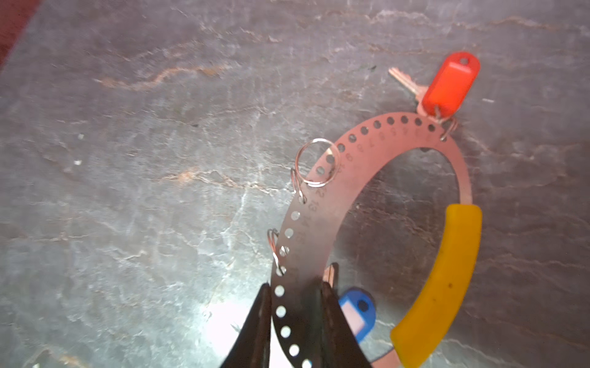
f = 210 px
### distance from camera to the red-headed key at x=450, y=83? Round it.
The red-headed key at x=450, y=83 sits about 13 cm away.

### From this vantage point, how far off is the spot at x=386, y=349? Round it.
The depth is 12 cm.

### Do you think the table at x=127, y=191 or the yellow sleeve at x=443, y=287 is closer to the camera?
That would be the yellow sleeve.

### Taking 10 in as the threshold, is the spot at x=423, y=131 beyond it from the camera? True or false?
false

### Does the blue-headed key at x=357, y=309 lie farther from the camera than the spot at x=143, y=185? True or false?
false

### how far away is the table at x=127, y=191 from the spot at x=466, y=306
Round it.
They're about 28 cm apart.

